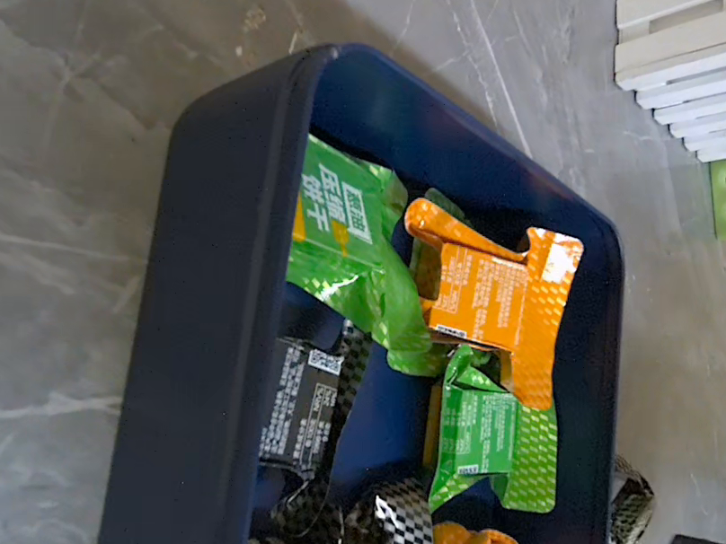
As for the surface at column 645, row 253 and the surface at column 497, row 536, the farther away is the surface at column 645, row 253.
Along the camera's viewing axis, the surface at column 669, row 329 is 47.5 centimetres out.
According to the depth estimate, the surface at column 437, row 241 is 22.6 centimetres from the camera.
